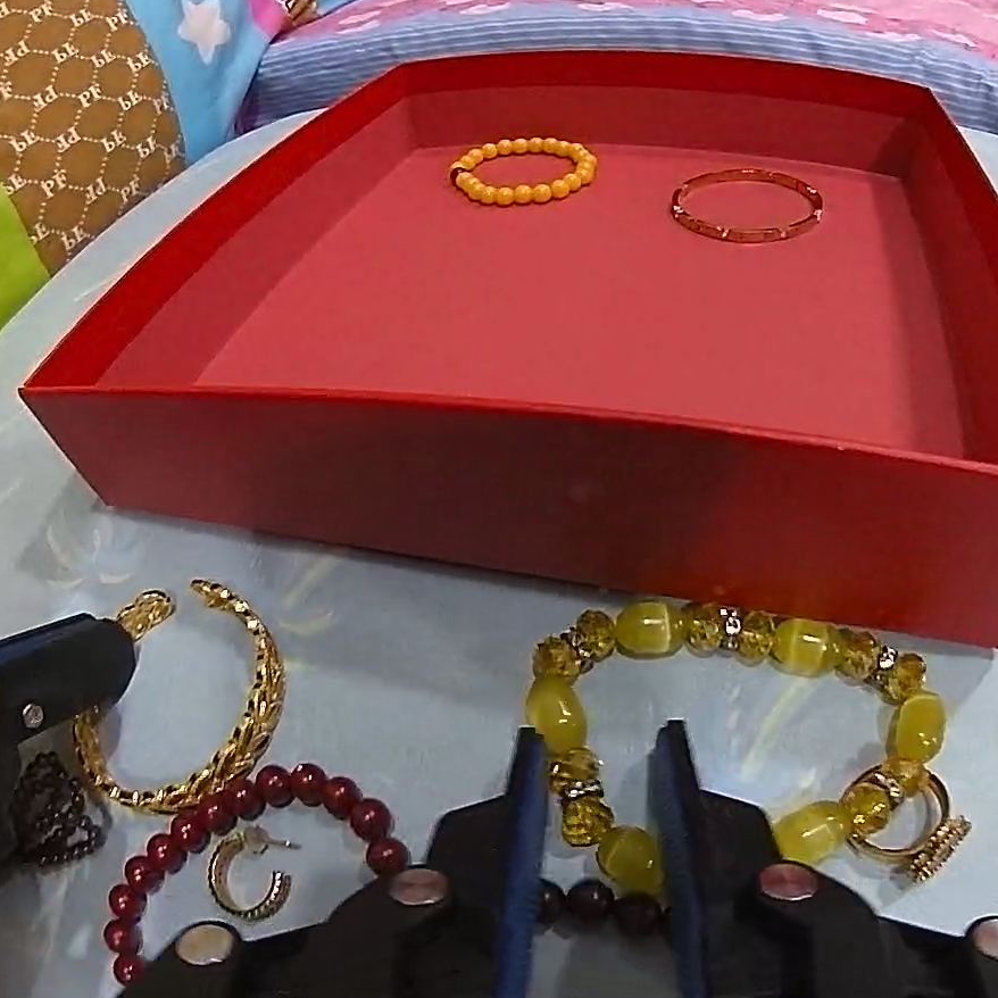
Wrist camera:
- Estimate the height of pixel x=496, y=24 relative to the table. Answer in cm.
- 3.1 centimetres
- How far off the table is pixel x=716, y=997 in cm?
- 4.7 centimetres
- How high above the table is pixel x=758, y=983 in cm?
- 4.6 centimetres
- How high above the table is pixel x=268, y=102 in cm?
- 0.0 centimetres
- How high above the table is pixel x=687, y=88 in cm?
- 3.1 centimetres
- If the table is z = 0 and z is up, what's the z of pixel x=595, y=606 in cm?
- 0.0 centimetres
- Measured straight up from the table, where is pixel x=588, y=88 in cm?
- 3.0 centimetres
